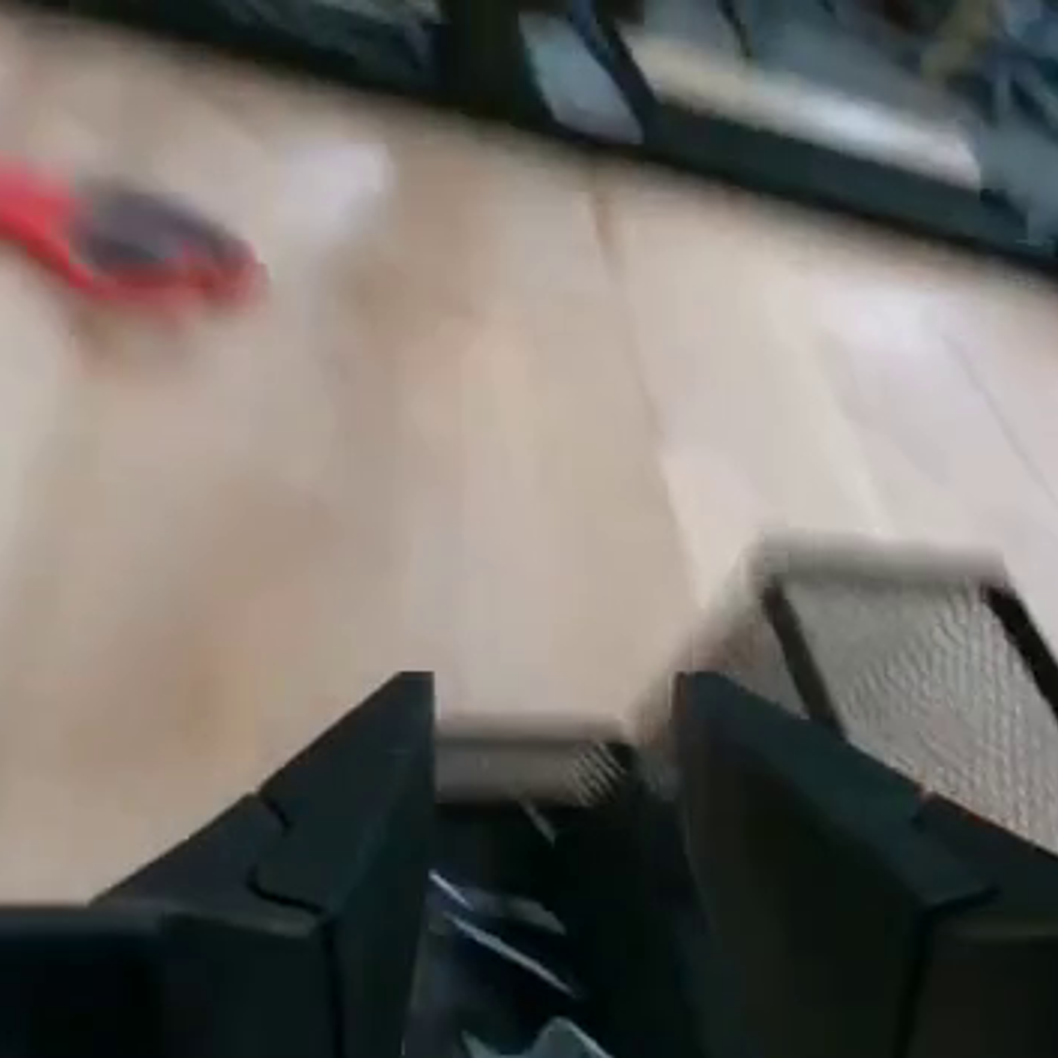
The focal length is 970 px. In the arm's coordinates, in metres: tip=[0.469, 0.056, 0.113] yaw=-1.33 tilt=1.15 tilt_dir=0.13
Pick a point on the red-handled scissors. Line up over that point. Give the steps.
Red-handled scissors: at (136, 253)
Going straight down, the gripper lands at: (358, 1048)
Error right in the image ≈ -0.096 m
Error up in the image ≈ 0.229 m
Image right, in the arm's axes = (cos(yaw), sin(yaw)) = (cos(-1.33), sin(-1.33)) = (0.238, -0.971)
Image up, in the arm's axes = (-sin(yaw), cos(yaw)) = (0.971, 0.238)
Move = error right * image right + error up * image up = -0.096 * (0.238, -0.971) + 0.229 * (0.971, 0.238) = (0.200, 0.148) m
Target = tip + move = (0.469, 0.056) + (0.200, 0.148) = (0.669, 0.204) m
Distance to move = sqrt(0.200^2 + 0.148^2) = 0.249 m
Lined up to begin with (within 0.02 m)? 0.249 >= 0.02, so no
